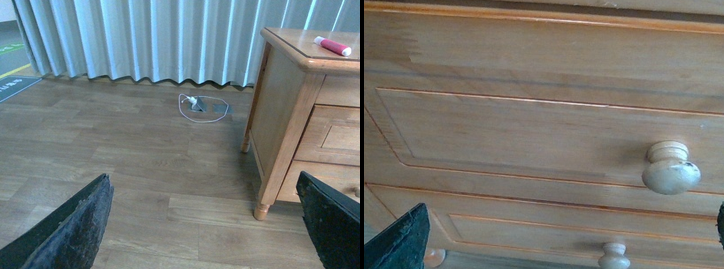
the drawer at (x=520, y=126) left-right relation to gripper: left
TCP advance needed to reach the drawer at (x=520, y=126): 67 mm
